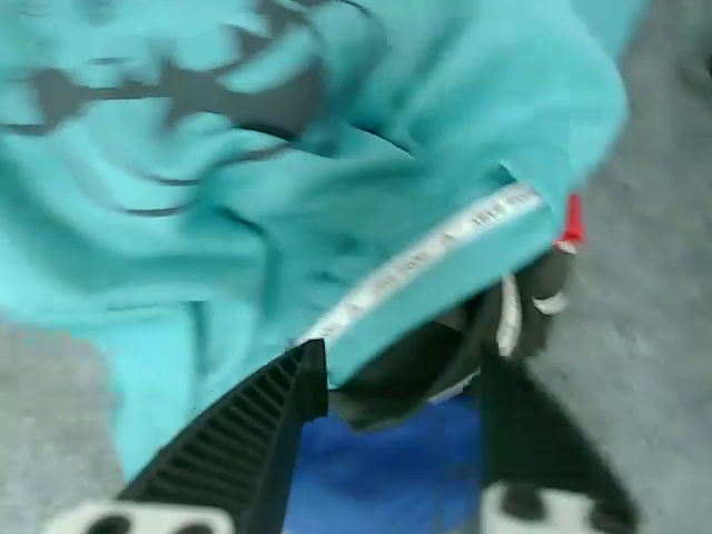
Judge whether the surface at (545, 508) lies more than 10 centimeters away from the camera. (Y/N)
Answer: N.
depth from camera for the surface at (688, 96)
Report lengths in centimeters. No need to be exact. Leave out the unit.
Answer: 23
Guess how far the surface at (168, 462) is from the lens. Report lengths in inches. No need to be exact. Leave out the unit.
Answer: 3
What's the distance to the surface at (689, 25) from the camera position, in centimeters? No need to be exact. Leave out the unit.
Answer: 23
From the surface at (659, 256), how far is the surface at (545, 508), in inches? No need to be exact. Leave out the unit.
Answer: 8
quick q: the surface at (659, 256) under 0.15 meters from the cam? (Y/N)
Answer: N.
